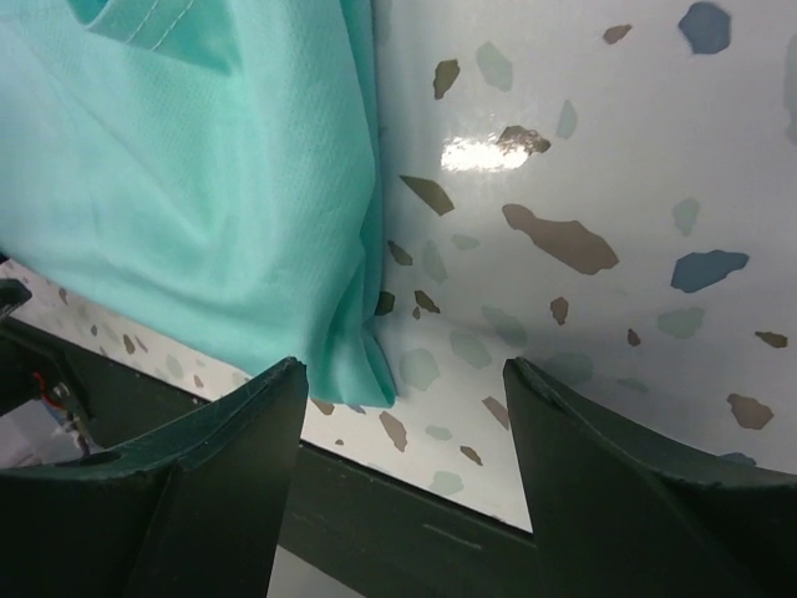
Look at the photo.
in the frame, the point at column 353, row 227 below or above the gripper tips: Above
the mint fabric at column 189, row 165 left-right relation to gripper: Left
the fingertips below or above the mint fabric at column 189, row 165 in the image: Below
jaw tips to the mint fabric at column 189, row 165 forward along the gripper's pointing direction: 61 millimetres
